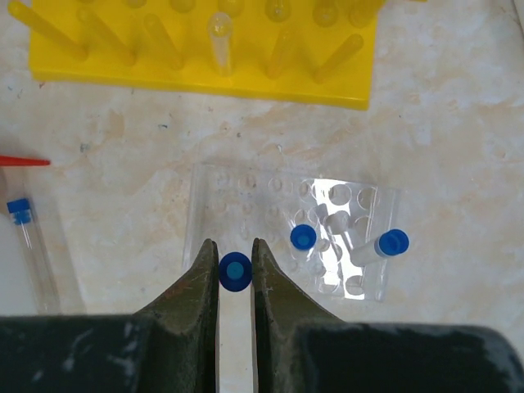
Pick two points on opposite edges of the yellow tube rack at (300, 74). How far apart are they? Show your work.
Actual span ≈ 22.9 cm
Edge pixels: (29, 54), (372, 54)
Apparent span = 372 − 29 = 343 px
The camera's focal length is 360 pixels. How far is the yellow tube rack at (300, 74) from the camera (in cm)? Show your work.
Distance = focal length × actual span ÷ apparent span = 360 × 22.9 ÷ 343 = 24.0 cm
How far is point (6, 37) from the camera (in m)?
0.244
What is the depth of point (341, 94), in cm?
24.0
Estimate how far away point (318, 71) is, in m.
0.226
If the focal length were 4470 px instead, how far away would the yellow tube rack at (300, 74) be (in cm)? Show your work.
Distance = focal length × actual span ÷ apparent span = 4470 × 22.9 ÷ 343 = 298.4 cm
